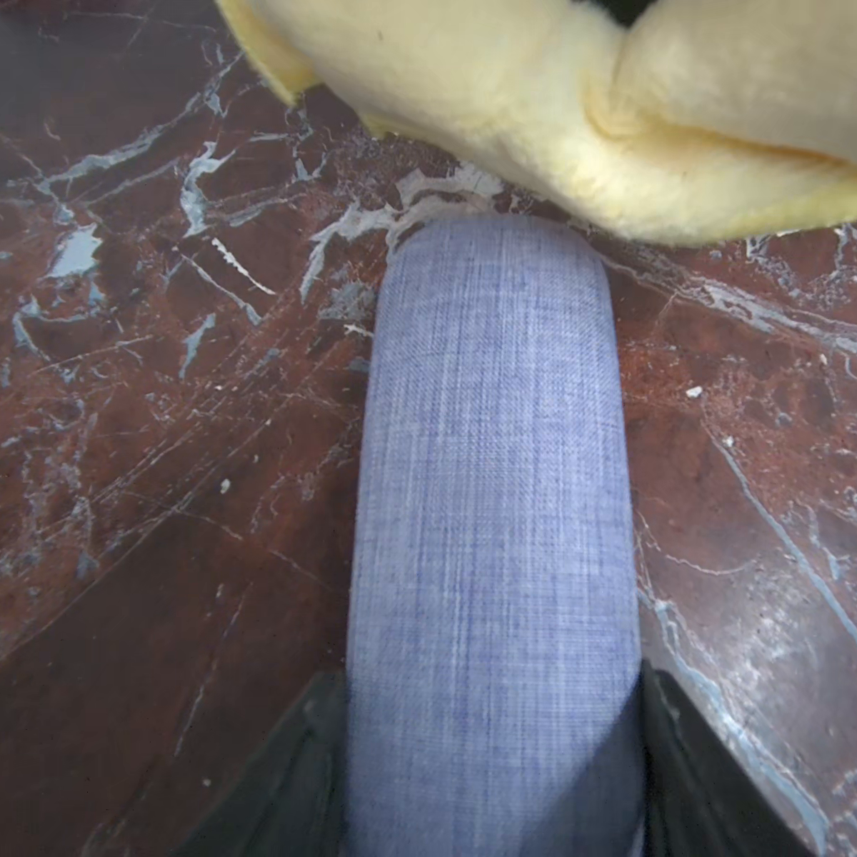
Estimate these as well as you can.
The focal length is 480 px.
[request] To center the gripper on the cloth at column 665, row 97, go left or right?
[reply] Right.
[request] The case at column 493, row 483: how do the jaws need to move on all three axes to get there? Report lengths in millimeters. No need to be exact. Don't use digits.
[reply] Zero millimetres to the left, then thirty-six millimetres up, then eighteen millimetres forward.
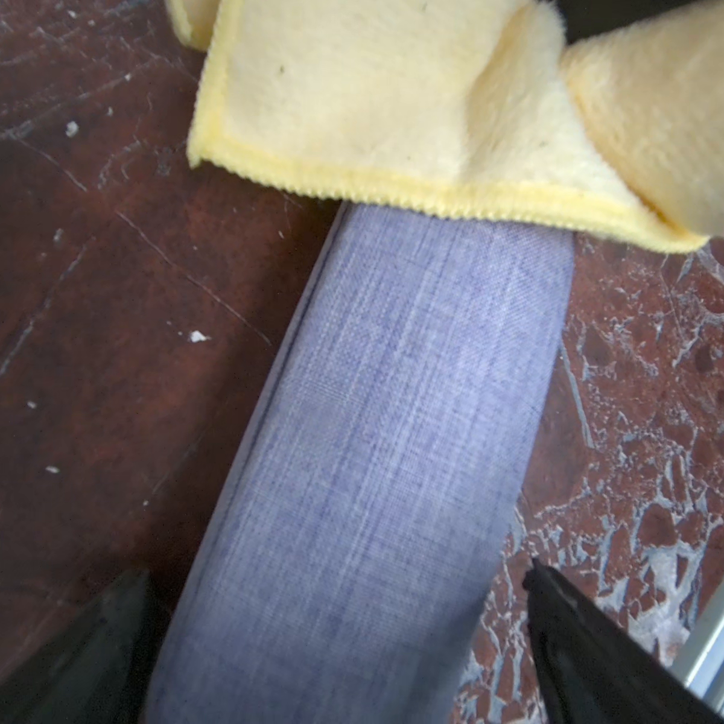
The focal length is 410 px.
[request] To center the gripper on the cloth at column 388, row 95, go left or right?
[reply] Right.
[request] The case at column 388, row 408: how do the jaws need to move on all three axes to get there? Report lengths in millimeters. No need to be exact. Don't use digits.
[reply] Ten millimetres to the right, then forty-two millimetres up, then eight millimetres forward.
